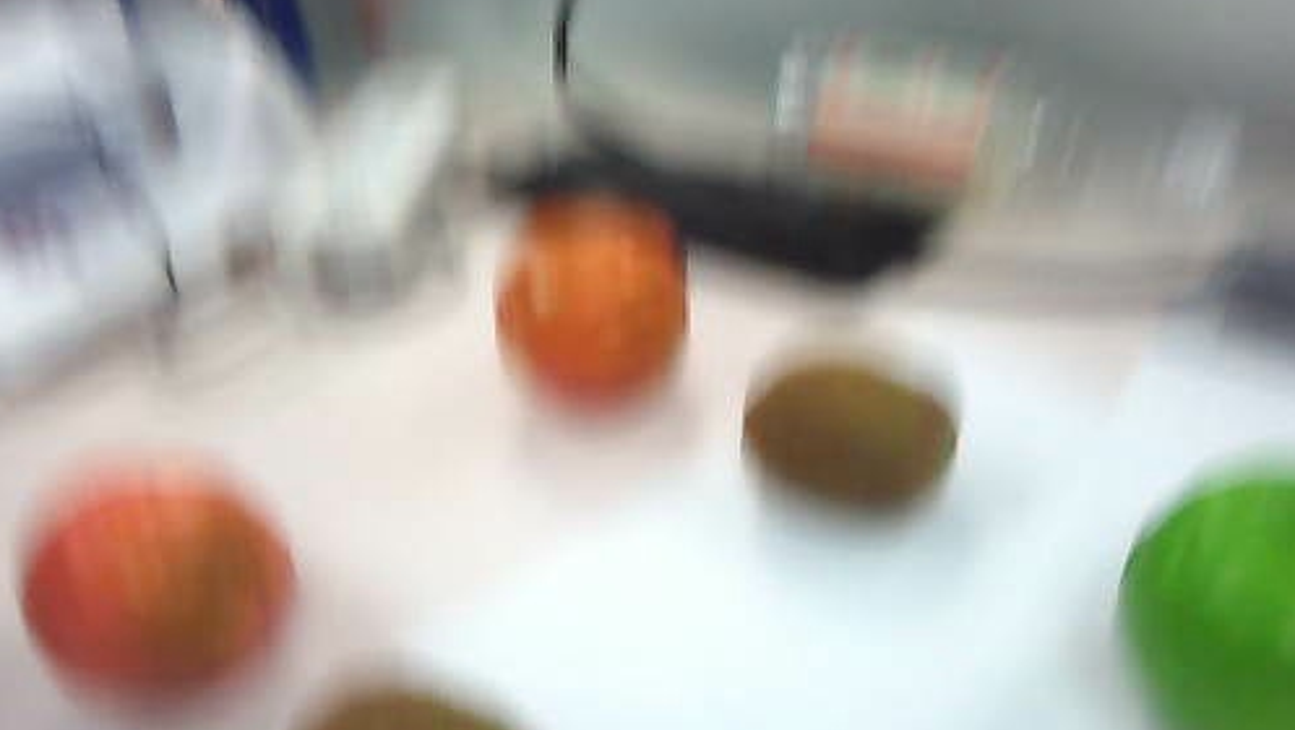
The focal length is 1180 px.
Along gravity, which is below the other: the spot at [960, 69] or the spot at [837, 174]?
The spot at [837, 174] is lower.
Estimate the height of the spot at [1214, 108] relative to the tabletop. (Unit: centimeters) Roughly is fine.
It's 5 centimeters up.
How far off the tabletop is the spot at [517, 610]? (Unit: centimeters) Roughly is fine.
Its height is 0 centimeters.
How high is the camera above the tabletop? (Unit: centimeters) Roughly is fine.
The camera is at 27 centimeters.
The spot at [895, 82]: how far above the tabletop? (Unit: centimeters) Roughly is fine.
It's 6 centimeters up.
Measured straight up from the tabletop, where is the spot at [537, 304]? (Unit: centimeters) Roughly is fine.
It's 5 centimeters up.
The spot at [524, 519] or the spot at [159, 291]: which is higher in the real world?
It's the spot at [159, 291].
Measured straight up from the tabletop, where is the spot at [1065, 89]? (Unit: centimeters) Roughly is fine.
Its height is 5 centimeters.
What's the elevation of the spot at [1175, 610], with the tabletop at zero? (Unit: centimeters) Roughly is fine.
Its height is 4 centimeters.
